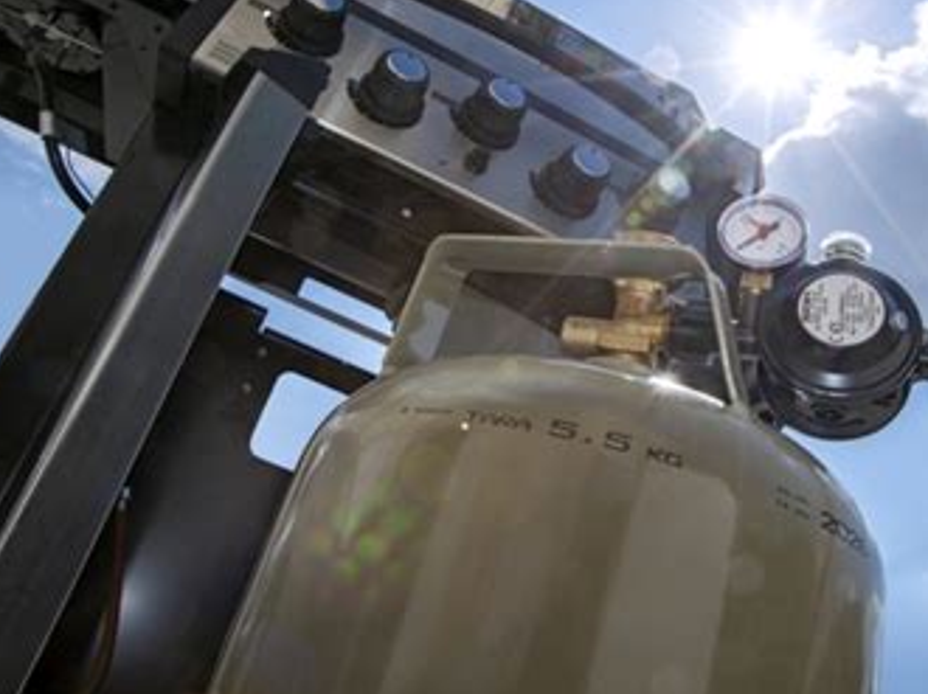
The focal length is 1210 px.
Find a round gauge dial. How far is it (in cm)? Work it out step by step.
Location: (763, 231)
Opposite edges: (718, 228), (805, 237)
Size in pixels = sqrt((805 - 718)^2 + (237 - 228)^2) = 87 px
Actual size: about 4.5 cm
Distance = focal length * actual size / size in pixels = 1210 * 4.5 / 87 = 62.6 cm
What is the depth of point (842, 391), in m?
0.56
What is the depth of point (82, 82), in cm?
65.7
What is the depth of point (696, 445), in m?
0.41
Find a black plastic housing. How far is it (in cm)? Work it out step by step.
Location: (836, 369)
Opposite edges: (802, 431), (881, 273)
Size in pixels = sqrt((881 - 802)^2 + (431 - 273)^2) = 177 px
Actual size: about 8.3 cm
Distance = focal length * actual size / size in pixels = 1210 * 8.3 / 177 = 56.7 cm
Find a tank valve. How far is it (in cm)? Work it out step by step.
Location: (628, 316)
Opposite edges: (594, 355), (673, 240)
Size in pixels = sqrt((673 - 594)^2 + (355 - 240)^2) = 140 px
Actual size: about 6.2 cm
Distance = focal length * actual size / size in pixels = 1210 * 6.2 / 140 = 53.6 cm
